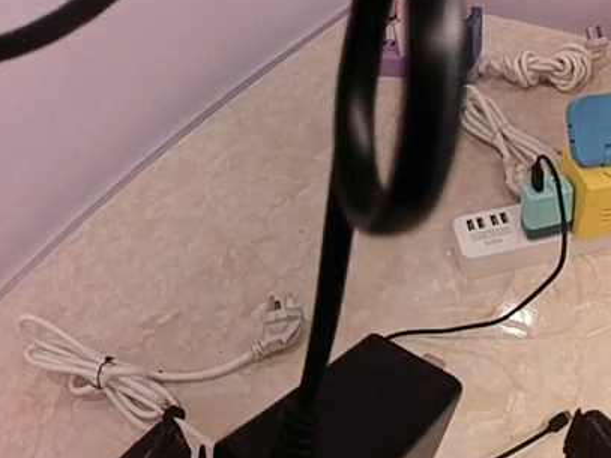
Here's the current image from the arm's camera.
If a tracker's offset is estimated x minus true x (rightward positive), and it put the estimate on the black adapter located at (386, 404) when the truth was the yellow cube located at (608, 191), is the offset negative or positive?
negative
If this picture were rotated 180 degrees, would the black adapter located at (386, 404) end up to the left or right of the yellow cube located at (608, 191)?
right
